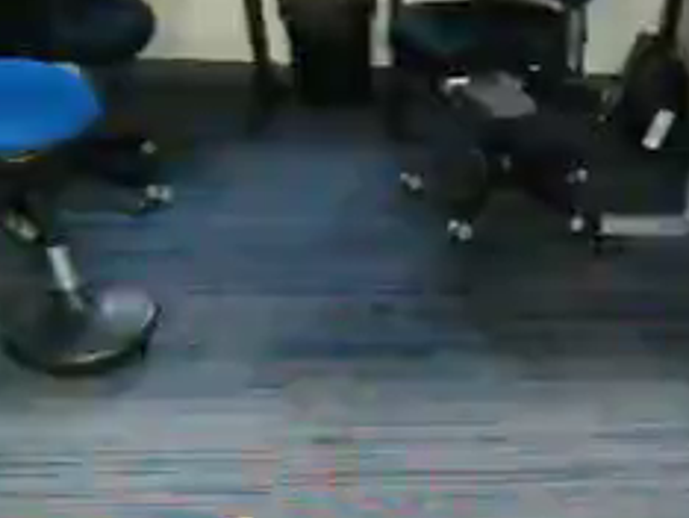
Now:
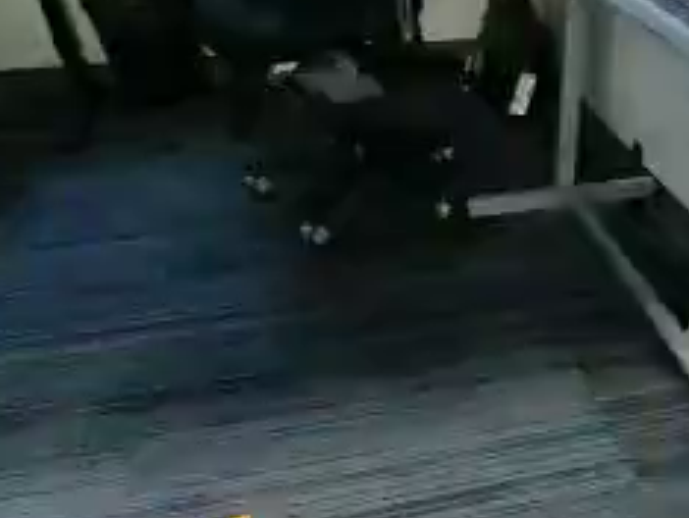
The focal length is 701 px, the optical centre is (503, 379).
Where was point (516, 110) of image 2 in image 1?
[650, 143]
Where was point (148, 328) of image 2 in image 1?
[312, 291]
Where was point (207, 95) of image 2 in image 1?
[370, 102]
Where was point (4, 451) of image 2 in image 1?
[190, 374]
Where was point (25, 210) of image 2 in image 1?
[211, 180]
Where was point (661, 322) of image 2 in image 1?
out of view
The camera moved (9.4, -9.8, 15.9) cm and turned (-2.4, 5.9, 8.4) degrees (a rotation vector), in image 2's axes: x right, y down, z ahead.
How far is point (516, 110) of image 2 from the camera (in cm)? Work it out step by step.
Same point in image 1: (650, 143)
Lens distortion: small
Without the rotation = (650, 143) rotated by (2.4, -5.9, -8.4) degrees = (540, 100)
Parallax in x = 540 − 516 = 24 px
Pixels from centre = 540 − 503 = 37 px
Depth = (focal length × move right − pixels from centre × move ahead) ÷ parallax = (701 × 9.4 − 37 × 15.9) ÷ 24 = (6589.4 − 588.3) ÷ 24 = 6001.1 ÷ 24 = 250.0 cm
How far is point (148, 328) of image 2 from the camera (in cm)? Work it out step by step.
Same point in image 1: (312, 291)
Lens distortion: small
Without the rotation = (312, 291) rotated by (2.4, -5.9, -8.4) degrees = (217, 293)
Parallax in x = 217 − 148 = 69 px
Pixels from centre = 217 − 503 = -286 px
Depth = (focal length × move right − pixels from centre × move ahead) ÷ parallax = (701 × 9.4 − (-286) × 15.9) ÷ 69 = (6589.4 − (-4547.4)) ÷ 69 = 11136.8 ÷ 69 = 161.4 cm
